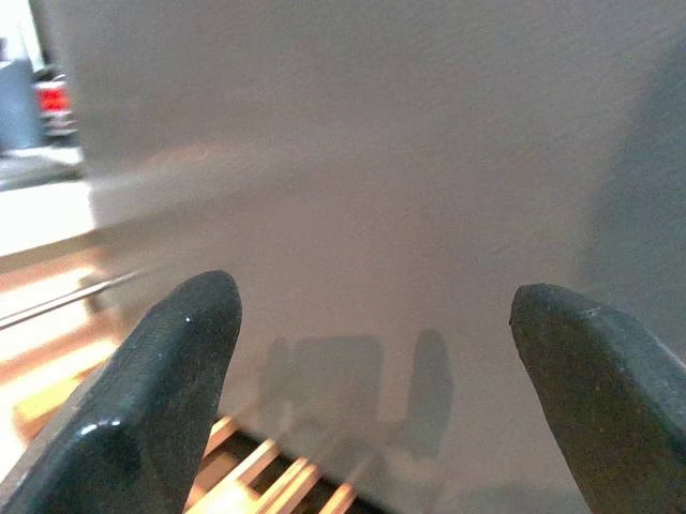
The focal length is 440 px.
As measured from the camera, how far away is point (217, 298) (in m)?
0.08

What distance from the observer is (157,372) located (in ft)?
0.20

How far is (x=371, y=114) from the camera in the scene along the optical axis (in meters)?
0.17

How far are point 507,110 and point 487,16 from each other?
0.097ft

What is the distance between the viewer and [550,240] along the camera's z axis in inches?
5.83

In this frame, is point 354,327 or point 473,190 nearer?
point 473,190

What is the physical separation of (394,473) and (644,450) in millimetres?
210

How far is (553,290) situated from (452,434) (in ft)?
0.46

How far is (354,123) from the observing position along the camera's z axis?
0.580 feet

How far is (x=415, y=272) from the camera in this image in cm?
18.6

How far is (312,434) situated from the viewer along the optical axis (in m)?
0.28

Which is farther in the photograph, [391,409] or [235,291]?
[391,409]

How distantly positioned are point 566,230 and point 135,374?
5.29 inches

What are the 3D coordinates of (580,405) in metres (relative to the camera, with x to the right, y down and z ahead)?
(0.040, 0.026, 0.075)

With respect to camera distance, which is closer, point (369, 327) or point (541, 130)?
point (541, 130)

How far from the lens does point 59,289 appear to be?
16.54 inches

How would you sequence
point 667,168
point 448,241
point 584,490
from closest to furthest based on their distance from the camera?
1. point 584,490
2. point 667,168
3. point 448,241

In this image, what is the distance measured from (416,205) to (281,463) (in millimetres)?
230

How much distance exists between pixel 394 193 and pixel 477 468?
0.14 metres

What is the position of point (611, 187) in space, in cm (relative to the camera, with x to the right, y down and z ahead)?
(8.0, -2.1, 13.2)

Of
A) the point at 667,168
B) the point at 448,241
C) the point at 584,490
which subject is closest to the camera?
the point at 584,490

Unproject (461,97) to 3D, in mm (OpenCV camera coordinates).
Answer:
(39, -55, 149)

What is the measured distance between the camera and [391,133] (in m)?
0.17
